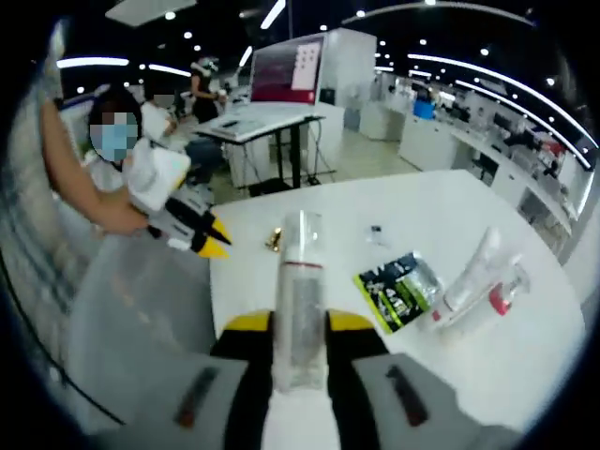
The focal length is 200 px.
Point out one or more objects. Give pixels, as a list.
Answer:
- clear bottle (300, 282)

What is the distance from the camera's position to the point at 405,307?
0.258 meters

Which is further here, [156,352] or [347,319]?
[156,352]

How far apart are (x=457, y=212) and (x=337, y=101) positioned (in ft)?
14.352

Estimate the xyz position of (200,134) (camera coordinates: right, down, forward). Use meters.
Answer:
(-0.304, -0.271, 0.495)

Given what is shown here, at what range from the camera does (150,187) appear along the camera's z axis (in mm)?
165

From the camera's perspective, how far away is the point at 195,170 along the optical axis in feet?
4.226

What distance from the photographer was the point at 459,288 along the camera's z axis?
16.9 cm

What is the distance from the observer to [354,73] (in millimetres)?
3344

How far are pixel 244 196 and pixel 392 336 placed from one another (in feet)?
6.039

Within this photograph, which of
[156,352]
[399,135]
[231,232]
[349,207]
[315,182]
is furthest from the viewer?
[399,135]

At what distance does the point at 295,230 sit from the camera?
0.404 ft

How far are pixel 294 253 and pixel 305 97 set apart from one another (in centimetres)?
50.6

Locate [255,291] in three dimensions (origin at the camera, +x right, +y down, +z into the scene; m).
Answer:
(-0.072, 0.107, 0.295)

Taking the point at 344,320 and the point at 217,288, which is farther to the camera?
the point at 217,288

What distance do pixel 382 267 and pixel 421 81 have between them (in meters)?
5.909

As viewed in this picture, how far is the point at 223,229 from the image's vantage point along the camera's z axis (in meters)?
0.294

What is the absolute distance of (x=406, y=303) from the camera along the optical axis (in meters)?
0.263
